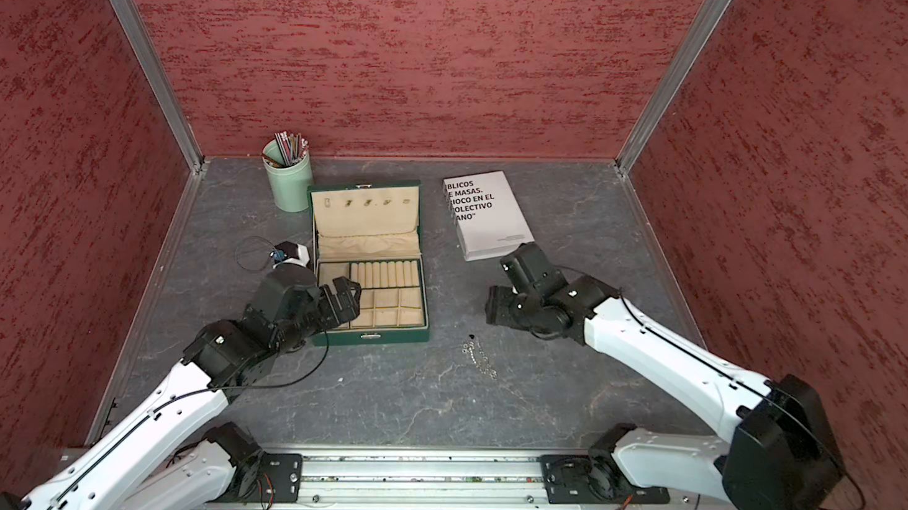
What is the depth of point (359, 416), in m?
0.822
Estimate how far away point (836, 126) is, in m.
0.680
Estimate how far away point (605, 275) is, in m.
1.010
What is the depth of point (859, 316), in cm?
64.8
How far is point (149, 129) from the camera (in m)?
1.042
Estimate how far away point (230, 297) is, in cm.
97.3
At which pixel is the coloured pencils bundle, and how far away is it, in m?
(292, 147), 1.061 m
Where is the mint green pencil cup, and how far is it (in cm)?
(291, 185), 103.5 cm
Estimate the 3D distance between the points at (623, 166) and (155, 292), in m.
1.248
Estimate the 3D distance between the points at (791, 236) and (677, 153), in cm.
35.1
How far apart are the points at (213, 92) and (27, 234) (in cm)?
53.6
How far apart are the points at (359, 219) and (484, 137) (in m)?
0.474
